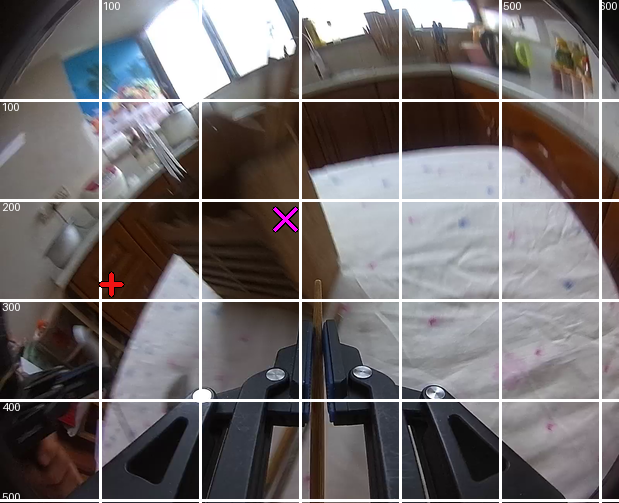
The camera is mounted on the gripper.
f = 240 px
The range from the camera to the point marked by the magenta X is 15.0 cm.
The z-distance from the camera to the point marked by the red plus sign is 73.3 cm.
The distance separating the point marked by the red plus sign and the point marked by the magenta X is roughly 102.6 cm.
